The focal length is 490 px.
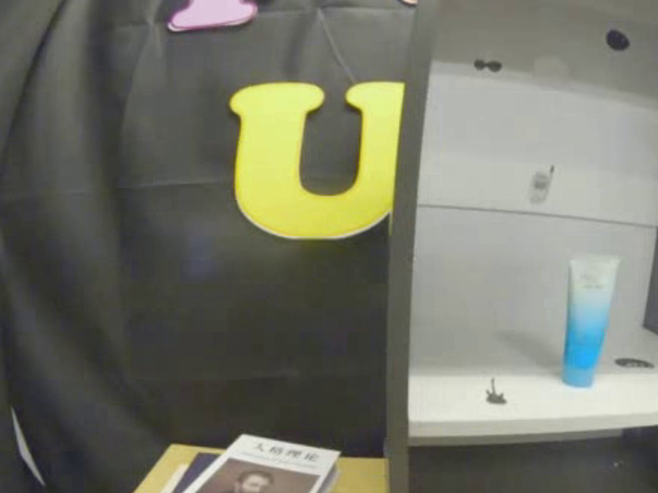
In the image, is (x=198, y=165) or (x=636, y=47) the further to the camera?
(x=198, y=165)

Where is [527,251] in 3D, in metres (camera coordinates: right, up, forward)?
(0.257, -0.004, 0.587)

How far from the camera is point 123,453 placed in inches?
34.59

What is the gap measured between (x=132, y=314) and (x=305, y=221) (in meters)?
0.388

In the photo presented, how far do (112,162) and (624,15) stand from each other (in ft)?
3.008

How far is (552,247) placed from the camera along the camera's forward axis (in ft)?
1.909

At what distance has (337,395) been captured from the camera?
0.845m

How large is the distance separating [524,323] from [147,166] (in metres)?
0.733

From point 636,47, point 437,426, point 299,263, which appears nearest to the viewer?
point 437,426

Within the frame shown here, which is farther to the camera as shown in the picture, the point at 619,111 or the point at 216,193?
the point at 216,193

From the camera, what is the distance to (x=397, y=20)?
85.0 cm

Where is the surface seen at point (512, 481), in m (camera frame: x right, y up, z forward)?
(0.215, -0.335, 0.496)

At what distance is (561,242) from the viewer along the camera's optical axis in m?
0.580

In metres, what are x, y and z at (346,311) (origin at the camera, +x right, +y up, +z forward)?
(0.029, -0.128, 0.833)

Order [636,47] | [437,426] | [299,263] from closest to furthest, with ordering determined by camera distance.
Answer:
[437,426] → [636,47] → [299,263]

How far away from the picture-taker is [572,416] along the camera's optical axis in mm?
315

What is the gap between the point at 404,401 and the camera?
312mm

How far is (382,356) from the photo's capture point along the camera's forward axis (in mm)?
834

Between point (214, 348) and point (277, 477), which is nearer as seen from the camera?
point (277, 477)

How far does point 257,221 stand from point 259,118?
213mm

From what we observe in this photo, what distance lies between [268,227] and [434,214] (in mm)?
337

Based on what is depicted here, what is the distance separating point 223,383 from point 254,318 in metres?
0.156

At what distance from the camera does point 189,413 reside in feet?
2.852
